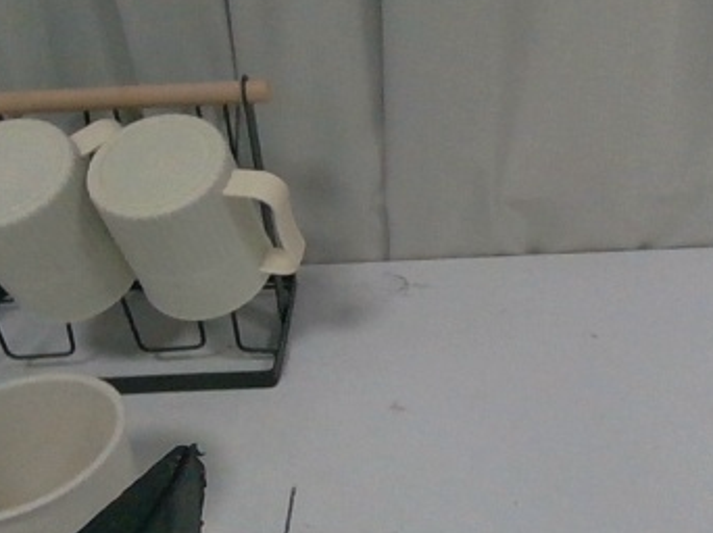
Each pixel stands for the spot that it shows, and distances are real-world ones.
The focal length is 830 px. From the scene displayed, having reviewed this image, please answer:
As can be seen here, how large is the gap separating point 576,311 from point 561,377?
77 mm

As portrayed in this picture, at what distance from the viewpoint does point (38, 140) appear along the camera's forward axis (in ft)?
1.50

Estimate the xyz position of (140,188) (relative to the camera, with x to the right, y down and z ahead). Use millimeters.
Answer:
(-110, -40, 439)

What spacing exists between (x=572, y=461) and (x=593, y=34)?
27.3 centimetres

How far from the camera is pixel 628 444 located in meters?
0.46

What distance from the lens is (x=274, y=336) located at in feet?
1.87

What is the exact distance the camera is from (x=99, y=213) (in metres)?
0.45

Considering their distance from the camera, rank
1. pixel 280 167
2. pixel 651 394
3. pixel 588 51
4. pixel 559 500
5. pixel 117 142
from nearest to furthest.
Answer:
pixel 559 500, pixel 117 142, pixel 651 394, pixel 588 51, pixel 280 167

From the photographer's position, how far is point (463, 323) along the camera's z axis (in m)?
0.57

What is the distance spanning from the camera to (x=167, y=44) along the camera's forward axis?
54.0 centimetres

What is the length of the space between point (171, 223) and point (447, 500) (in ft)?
0.67

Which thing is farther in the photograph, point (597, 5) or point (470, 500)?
point (597, 5)

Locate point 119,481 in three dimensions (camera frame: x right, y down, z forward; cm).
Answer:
(-10.3, 9.5, 37.5)

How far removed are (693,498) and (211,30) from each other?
39.6 cm

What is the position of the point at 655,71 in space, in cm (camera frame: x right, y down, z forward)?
(20.1, -13.1, 54.0)

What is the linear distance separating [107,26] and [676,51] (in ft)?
1.22

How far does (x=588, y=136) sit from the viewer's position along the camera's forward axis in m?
0.57

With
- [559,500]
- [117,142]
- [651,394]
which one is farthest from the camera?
[651,394]

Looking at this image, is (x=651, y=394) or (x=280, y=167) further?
(x=280, y=167)

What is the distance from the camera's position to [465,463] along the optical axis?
46.0cm

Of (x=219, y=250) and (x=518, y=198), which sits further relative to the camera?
(x=518, y=198)

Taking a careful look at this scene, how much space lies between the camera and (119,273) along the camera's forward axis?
502 millimetres

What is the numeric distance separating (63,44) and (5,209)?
16.1cm
